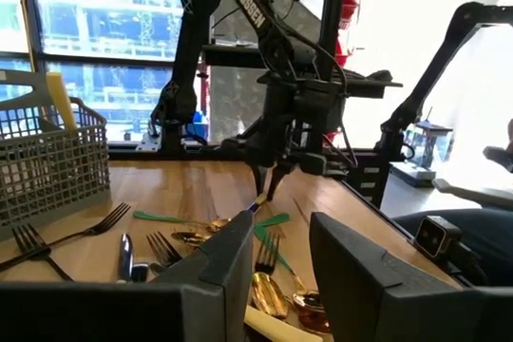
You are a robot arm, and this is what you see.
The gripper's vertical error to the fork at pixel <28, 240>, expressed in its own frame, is 16.4 cm down.
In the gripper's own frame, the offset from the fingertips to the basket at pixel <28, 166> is 31.3 cm to the left, 7.4 cm down and 28.9 cm forward.
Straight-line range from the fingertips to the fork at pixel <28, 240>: 42.8 cm.
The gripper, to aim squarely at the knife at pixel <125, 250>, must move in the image down.
